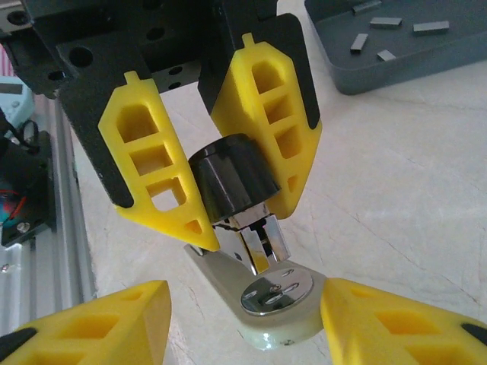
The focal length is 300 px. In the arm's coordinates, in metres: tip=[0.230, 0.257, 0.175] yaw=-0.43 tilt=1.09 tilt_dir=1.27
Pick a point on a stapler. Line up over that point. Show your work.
Stapler: at (278, 298)
Spot straight below the gripper: (251, 303)
Offset right in the image ≈ 0.009 m
Offset up in the image ≈ 0.001 m
Image right, in the arm's axes = (cos(yaw), sin(yaw)) = (cos(-0.43), sin(-0.43)) = (0.909, -0.417)
Image up, in the arm's axes = (-sin(yaw), cos(yaw)) = (0.417, 0.909)
Move = offset right × image right + offset up × image up = 0.009 × (0.909, -0.417) + 0.001 × (0.417, 0.909) = (0.009, -0.003) m
Target = tip + move = (0.230, 0.257) + (0.009, -0.003) = (0.239, 0.254) m
Distance to move = √(0.009² + (-0.003)²) = 0.009 m
Already lined up (within 0.02 m)? 0.009 < 0.02, so yes
